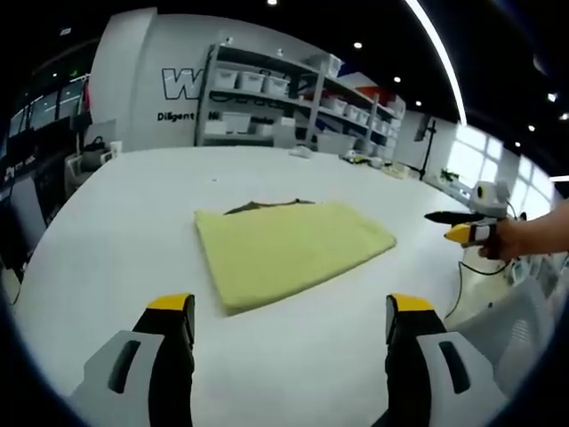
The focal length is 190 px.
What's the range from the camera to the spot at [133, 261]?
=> Maybe 7.6 in.
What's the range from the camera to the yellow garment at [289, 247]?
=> Maybe 11.6 in.
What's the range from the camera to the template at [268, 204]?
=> Maybe 16.7 in.
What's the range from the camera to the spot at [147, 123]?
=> Maybe 68.9 in.
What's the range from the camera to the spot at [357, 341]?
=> Maybe 6.5 in.
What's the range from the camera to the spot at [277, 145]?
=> Maybe 86.1 in.
